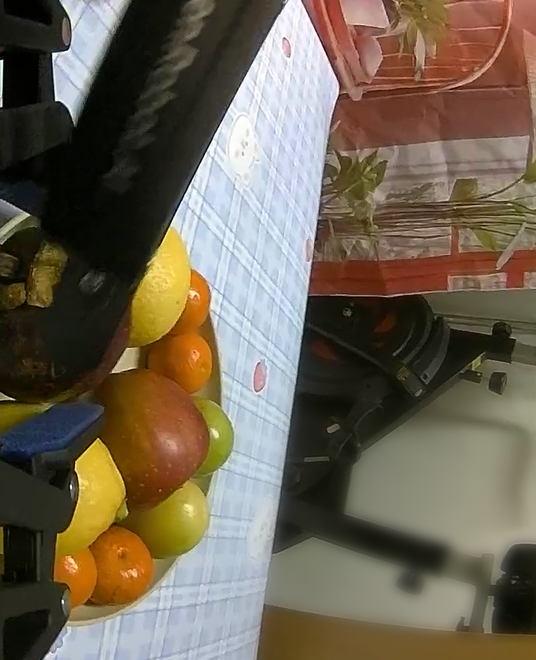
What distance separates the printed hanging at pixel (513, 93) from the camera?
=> 35.6in
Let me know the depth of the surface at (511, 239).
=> 44.2in
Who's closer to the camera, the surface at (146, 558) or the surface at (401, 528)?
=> the surface at (146, 558)
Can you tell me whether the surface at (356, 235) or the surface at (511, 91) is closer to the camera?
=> the surface at (511, 91)
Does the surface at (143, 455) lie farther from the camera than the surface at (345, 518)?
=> no
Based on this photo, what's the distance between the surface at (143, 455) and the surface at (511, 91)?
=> 40.6in
